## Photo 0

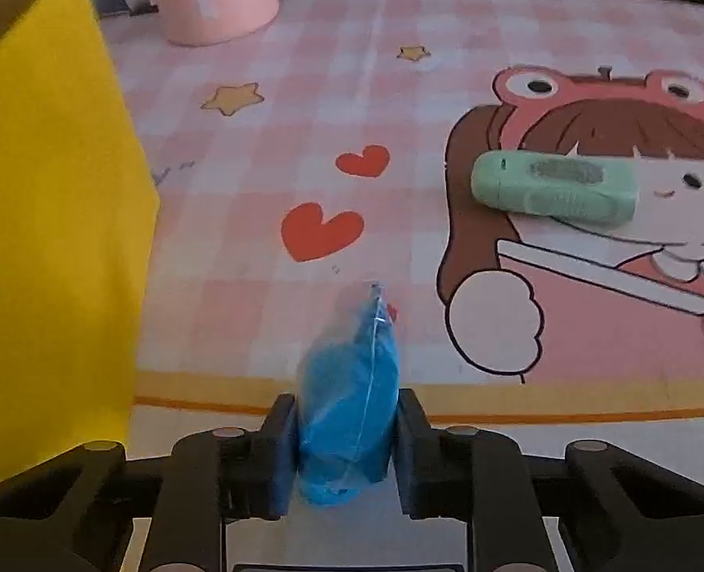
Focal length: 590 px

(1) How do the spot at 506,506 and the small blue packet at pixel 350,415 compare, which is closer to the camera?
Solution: spot at 506,506
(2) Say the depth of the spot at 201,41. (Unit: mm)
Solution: 370
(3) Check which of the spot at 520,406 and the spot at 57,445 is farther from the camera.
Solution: spot at 520,406
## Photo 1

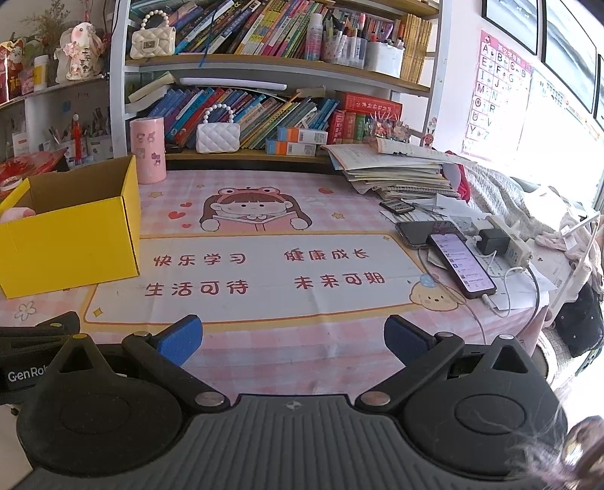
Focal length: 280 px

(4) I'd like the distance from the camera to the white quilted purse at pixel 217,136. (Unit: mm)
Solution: 733
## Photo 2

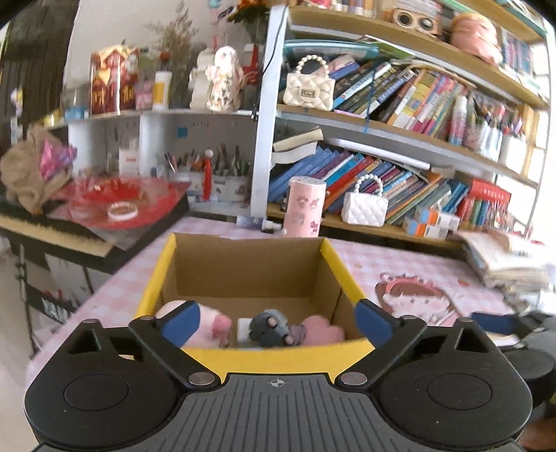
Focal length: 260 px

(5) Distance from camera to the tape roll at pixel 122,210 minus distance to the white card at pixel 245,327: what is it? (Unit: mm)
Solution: 236
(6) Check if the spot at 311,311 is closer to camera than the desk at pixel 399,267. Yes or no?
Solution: Yes
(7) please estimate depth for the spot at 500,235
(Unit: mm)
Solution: 561
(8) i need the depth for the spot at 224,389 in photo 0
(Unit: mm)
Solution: 195
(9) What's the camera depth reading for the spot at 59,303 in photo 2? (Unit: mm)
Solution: 774
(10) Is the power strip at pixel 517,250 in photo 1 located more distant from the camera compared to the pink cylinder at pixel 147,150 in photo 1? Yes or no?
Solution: No
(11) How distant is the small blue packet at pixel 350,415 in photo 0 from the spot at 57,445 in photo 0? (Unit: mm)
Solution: 79
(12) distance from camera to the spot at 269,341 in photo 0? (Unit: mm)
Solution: 206
